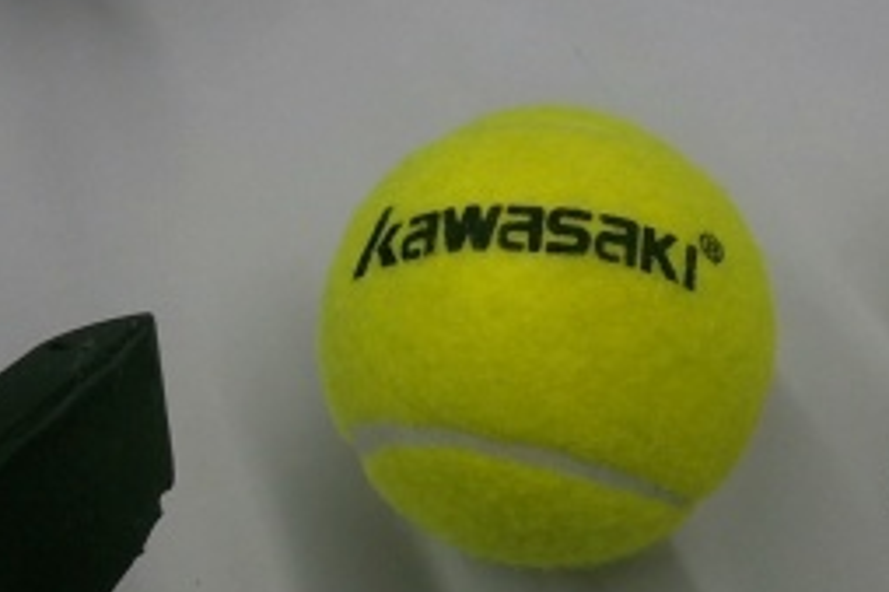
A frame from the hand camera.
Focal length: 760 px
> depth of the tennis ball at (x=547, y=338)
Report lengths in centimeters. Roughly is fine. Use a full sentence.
Along the camera's viewing axis, the tennis ball at (x=547, y=338) is 8 centimeters out.
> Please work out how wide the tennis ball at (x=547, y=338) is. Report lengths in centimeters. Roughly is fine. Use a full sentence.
The tennis ball at (x=547, y=338) measures 6 centimeters across.
